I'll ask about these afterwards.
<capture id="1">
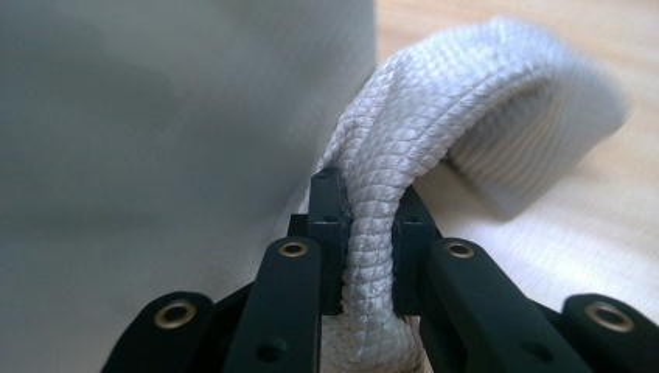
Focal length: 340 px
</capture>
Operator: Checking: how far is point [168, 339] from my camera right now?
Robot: Approximately 5.0 centimetres
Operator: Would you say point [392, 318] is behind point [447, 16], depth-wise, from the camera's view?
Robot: No
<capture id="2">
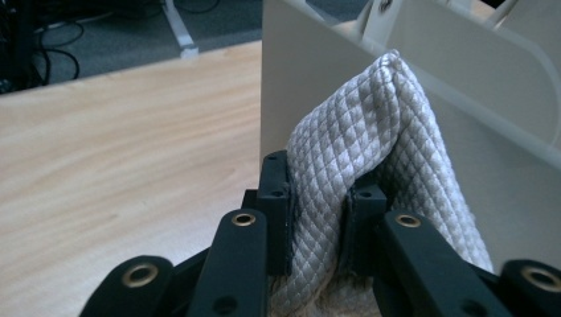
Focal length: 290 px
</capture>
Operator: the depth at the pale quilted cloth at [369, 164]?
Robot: Approximately 8.2 centimetres
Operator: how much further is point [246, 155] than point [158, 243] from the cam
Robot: Approximately 5.4 centimetres
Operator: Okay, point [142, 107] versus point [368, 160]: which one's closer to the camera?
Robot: Point [368, 160]
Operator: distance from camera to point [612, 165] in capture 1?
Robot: Approximately 12.4 centimetres
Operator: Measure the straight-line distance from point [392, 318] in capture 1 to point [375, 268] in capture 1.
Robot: Approximately 1.3 centimetres
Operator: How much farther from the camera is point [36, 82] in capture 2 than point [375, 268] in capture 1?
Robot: 107.6 centimetres
